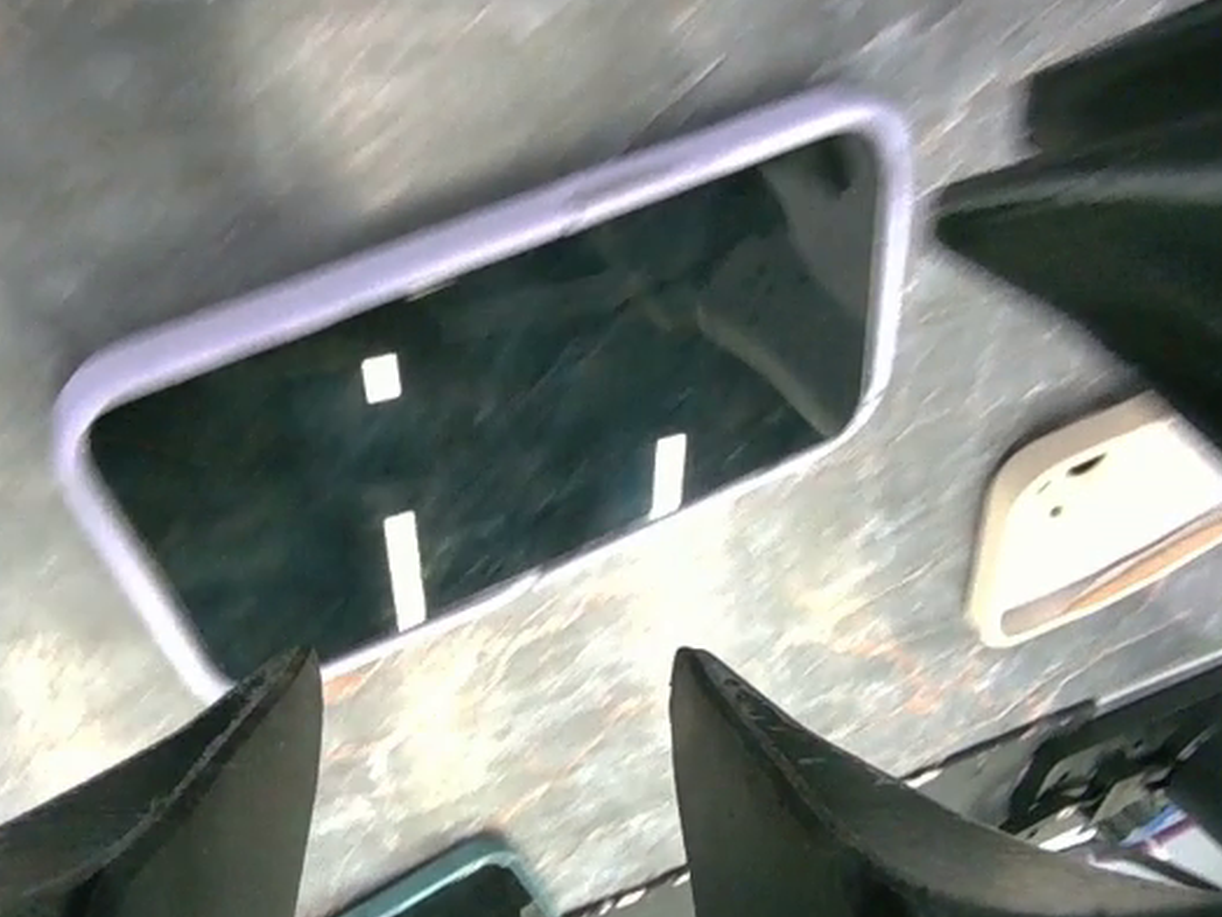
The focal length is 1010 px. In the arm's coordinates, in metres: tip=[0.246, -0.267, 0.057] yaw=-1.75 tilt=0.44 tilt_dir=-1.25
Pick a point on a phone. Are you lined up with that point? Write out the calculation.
Phone: at (378, 439)
Where the gripper would land: (404, 514)
Gap right in the picture ≈ -0.003 m
Gap up in the picture ≈ 0.017 m
Picture right, in the arm's axes = (cos(yaw), sin(yaw)) = (cos(-1.75), sin(-1.75)) = (-0.178, -0.984)
Picture up, in the arm's axes = (-sin(yaw), cos(yaw)) = (0.984, -0.178)
Move = gap right · picture right + gap up · picture up = -0.003 · (-0.178, -0.984) + 0.017 · (0.984, -0.178) = (0.017, 0.000) m
New position = tip + move = (0.246, -0.267) + (0.017, 0.000) = (0.263, -0.267) m
Distance to move = √(0.017² + 0.000²) = 0.017 m
Lined up (within 0.02 m)? 0.017 < 0.02, so yes
